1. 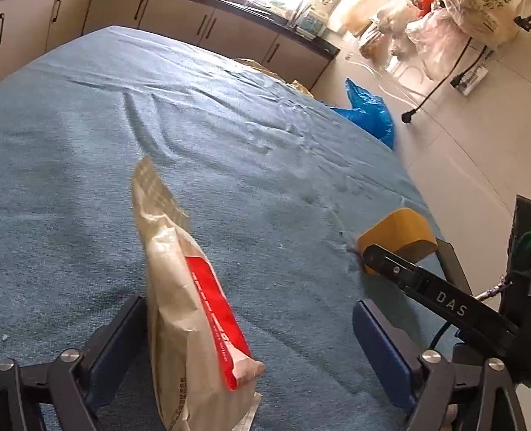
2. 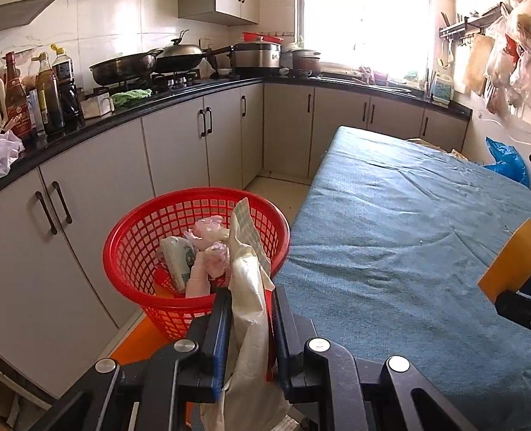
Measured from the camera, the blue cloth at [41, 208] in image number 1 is 105 millimeters away.
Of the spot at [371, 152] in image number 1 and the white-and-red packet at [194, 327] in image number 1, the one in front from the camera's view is the white-and-red packet at [194, 327] in image number 1.
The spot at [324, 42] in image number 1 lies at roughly 1372 millimeters from the camera.
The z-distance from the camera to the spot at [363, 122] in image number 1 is 734 millimeters.
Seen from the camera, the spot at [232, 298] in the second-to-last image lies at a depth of 138 millimeters.
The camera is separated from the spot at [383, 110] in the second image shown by 1455 millimeters.
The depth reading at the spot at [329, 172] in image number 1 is 301 millimeters.
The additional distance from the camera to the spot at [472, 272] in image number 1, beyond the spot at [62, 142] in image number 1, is 296 millimeters.
